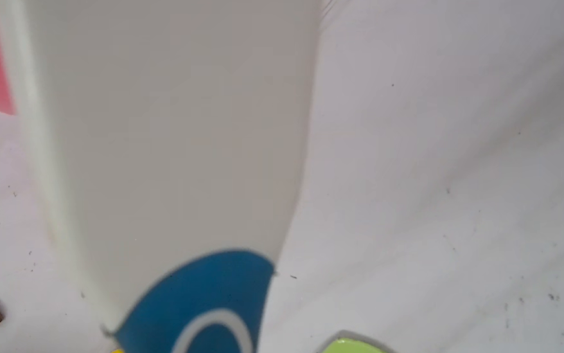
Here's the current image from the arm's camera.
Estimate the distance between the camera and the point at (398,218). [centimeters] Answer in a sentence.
It's 24.6 cm away.

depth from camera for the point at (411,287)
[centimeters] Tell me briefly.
Maybe 23.6 cm.

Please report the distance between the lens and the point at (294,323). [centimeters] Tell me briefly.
Roughly 24.9 cm.

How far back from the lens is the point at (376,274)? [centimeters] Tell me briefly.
Looks like 24.3 cm.

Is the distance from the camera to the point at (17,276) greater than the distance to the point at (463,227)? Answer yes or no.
yes

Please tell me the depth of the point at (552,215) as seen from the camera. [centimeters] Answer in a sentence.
The point at (552,215) sits about 22.6 cm away.

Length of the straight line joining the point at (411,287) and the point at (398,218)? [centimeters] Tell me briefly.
Close to 3.5 cm.

